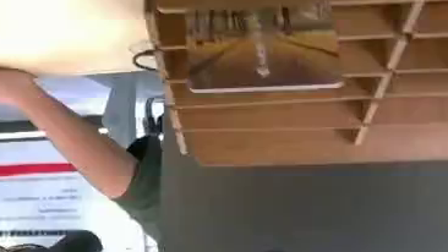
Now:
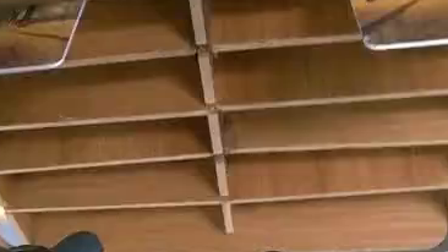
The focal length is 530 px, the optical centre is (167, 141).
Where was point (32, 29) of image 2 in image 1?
[299, 39]
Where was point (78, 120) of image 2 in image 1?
hidden
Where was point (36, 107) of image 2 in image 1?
hidden
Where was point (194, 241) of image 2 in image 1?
[326, 152]
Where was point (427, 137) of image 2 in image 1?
out of view
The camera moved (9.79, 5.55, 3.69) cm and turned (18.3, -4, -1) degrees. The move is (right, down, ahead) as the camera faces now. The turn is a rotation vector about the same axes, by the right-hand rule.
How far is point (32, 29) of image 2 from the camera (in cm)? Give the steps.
Same point in image 1: (299, 39)
Lens distortion: small
Corrected for the turn = (299, 39) rotated by (-18.3, 4, 1) degrees = (338, 212)
Shift in x = 338 - 32 = 306 px
Pixels from centre = 338 - 167 = 171 px
Depth = (focal length × move right - pixels from centre × move ahead) / shift = (530 × 9.79 - 171 × 3.69) / 306 = (5188.7 - 630.99) / 306 = 4557.71 / 306 = 14.9 cm
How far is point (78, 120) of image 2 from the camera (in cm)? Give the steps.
Same point in image 1: hidden, so can't triangulate
Depth by eye ≈ 19.3 cm
